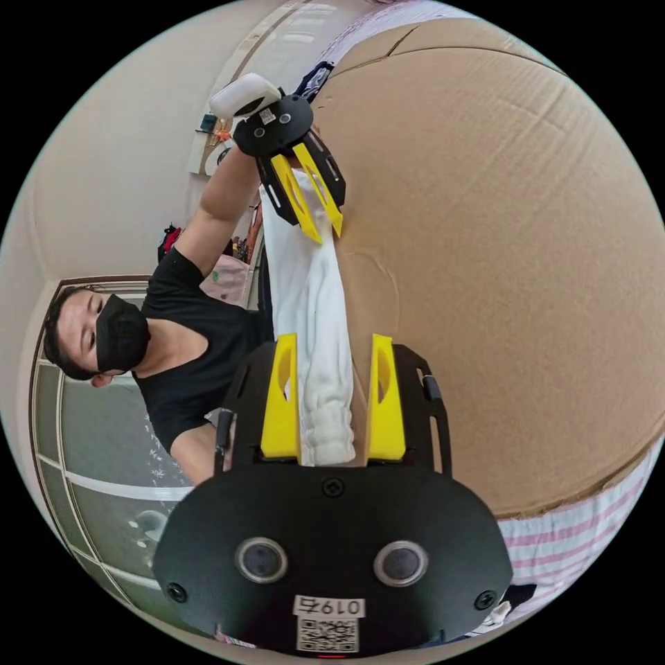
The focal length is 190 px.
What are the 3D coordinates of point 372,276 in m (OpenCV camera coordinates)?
(0.053, -0.080, 0.240)

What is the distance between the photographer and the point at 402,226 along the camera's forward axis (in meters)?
0.195

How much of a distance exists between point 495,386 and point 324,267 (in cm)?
28.0

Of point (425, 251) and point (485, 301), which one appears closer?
point (485, 301)

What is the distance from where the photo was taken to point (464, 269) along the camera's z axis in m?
0.140

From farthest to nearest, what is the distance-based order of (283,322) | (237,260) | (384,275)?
(237,260), (283,322), (384,275)

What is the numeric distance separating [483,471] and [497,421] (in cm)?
4.8

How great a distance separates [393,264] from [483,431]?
19.3 centimetres

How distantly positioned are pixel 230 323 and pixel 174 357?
8.70 inches

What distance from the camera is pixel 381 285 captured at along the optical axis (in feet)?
0.746

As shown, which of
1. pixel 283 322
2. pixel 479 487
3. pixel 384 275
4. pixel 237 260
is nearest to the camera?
pixel 479 487

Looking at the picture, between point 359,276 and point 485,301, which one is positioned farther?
point 359,276

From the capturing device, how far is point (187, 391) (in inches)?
17.69

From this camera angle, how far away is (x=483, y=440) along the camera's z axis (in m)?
0.119

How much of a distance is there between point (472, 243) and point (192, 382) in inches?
25.71

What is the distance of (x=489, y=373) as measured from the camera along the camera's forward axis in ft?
0.403

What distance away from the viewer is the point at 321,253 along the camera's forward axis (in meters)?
0.311

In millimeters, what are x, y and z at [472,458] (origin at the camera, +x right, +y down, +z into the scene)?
(124, 104, 124)

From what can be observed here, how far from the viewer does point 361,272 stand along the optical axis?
25.7 cm

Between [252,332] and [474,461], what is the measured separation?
70.0 cm

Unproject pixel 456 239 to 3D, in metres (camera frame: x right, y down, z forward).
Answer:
(0.114, -0.091, 0.143)

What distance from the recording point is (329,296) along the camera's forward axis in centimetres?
28.8

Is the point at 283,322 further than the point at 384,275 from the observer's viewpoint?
Yes
